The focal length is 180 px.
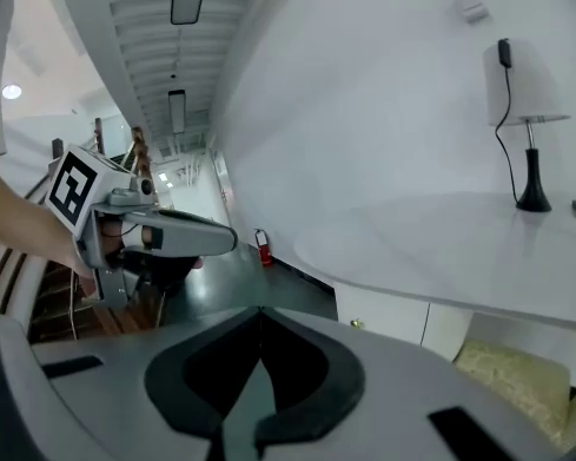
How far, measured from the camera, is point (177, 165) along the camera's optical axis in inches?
162.10

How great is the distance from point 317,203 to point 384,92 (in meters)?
0.75

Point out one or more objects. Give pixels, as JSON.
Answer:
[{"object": "small knob", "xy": [353, 324]}]

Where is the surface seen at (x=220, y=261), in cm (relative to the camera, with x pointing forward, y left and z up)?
(269.0, 106.0, -49.8)

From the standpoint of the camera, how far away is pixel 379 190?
2.595ft

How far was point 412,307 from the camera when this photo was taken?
0.28m

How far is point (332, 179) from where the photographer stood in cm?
101.3

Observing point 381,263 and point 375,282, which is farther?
point 381,263

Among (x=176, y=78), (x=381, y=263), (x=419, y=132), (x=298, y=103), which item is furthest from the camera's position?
(x=176, y=78)

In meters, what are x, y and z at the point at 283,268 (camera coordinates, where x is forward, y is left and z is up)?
(2.008, 0.050, -0.429)

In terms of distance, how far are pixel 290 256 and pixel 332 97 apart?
139.3 cm

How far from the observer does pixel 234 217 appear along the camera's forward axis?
10.633 ft

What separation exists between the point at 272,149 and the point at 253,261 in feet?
5.05

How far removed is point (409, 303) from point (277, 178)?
1402mm

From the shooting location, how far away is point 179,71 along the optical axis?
4.738 feet

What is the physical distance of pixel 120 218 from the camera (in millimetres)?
112

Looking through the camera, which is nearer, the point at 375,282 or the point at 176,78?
the point at 375,282

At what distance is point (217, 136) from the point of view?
2.66m
